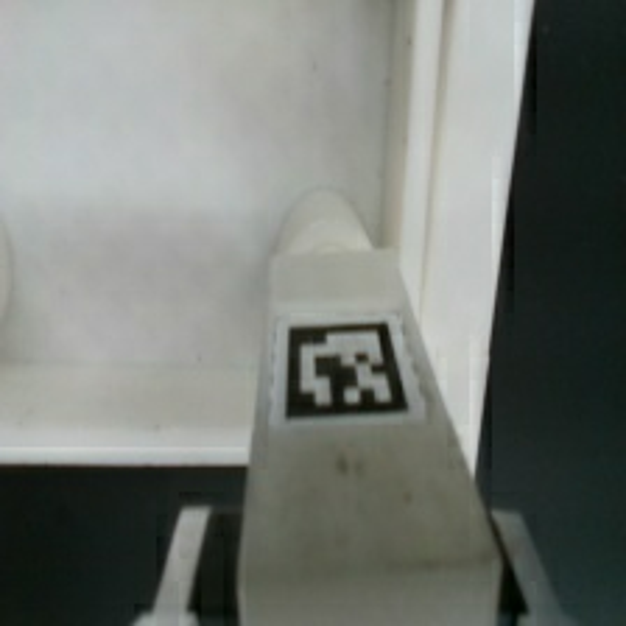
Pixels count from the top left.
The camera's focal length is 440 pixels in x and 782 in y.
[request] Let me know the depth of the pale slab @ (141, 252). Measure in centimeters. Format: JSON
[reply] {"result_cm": 14.5}
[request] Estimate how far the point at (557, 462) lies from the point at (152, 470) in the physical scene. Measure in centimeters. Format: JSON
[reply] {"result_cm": 15.1}
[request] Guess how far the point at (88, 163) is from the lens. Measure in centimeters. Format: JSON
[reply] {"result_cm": 13.9}
